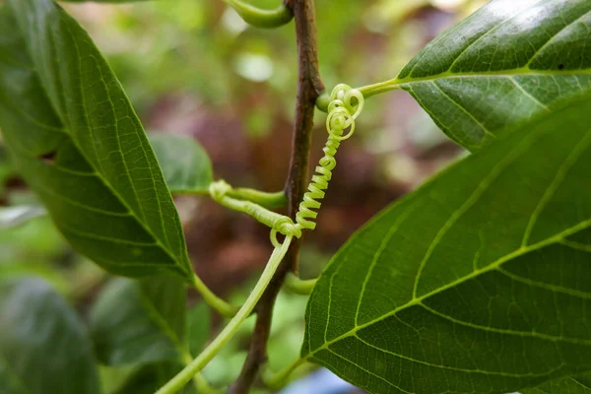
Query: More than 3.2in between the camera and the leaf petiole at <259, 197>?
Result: yep
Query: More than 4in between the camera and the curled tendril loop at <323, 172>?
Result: yep
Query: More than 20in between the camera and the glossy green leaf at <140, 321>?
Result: nope
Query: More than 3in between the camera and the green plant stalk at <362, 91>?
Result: yep
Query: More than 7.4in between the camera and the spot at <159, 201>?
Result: nope
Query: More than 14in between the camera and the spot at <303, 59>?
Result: nope
